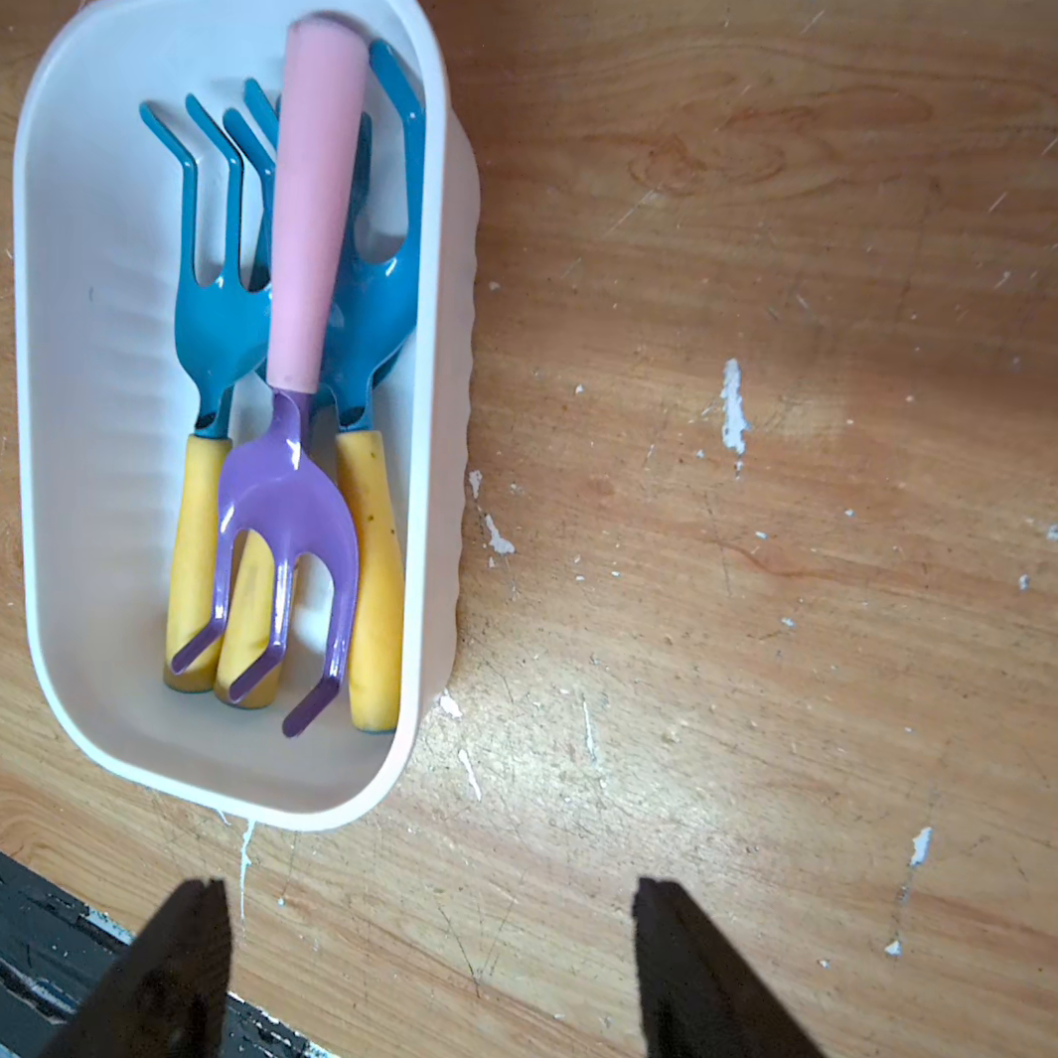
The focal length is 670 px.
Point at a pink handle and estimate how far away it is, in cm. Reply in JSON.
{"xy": [321, 107], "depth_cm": 20.4}
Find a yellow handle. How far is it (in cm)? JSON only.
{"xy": [361, 447], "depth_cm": 23.5}
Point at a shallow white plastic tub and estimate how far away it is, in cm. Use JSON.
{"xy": [189, 33], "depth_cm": 21.9}
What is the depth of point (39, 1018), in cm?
38.4
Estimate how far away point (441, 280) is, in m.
0.187
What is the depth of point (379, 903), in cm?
28.8
